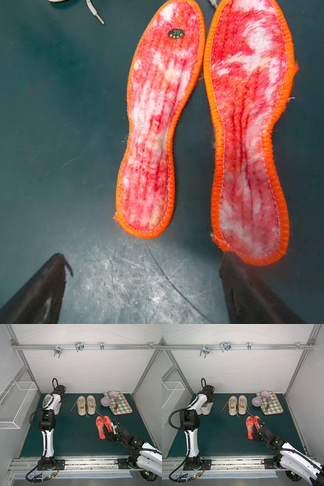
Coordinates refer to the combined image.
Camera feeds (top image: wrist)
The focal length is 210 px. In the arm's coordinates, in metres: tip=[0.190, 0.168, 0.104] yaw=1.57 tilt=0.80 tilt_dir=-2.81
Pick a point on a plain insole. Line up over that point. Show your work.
Plain insole: at (250, 128)
Spot straight below the gripper: (178, 242)
Offset right in the picture: about 0.067 m
Offset up in the picture: about 0.089 m
Picture right, in the arm's axes = (cos(yaw), sin(yaw)) = (cos(1.57), sin(1.57)) = (0.001, 1.000)
Picture up, in the arm's axes = (-sin(yaw), cos(yaw)) = (-1.000, 0.001)
Move = offset right * picture right + offset up * picture up = 0.067 * (0.001, 1.000) + 0.089 * (-1.000, 0.001) = (-0.089, 0.067) m
Goal = tip + move = (0.190, 0.168) + (-0.089, 0.067) = (0.101, 0.235) m
Length of the move = sqrt((-0.089)^2 + 0.067^2) = 0.111 m
Already lined up (within 0.02 m)? 0.111 >= 0.02, so no
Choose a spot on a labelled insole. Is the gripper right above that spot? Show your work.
Labelled insole: at (150, 122)
Spot straight below the gripper: (178, 242)
Offset right in the picture: about -0.020 m
Offset up in the picture: about 0.103 m
Picture right, in the arm's axes = (cos(yaw), sin(yaw)) = (cos(1.57), sin(1.57)) = (0.001, 1.000)
Picture up, in the arm's axes = (-sin(yaw), cos(yaw)) = (-1.000, 0.001)
Move = offset right * picture right + offset up * picture up = -0.020 * (0.001, 1.000) + 0.103 * (-1.000, 0.001) = (-0.103, -0.020) m
Goal = tip + move = (0.190, 0.168) + (-0.103, -0.020) = (0.087, 0.148) m
Length of the move = sqrt((-0.103)^2 + (-0.020)^2) = 0.105 m
Lined up (within 0.02 m)? 0.105 >= 0.02, so no
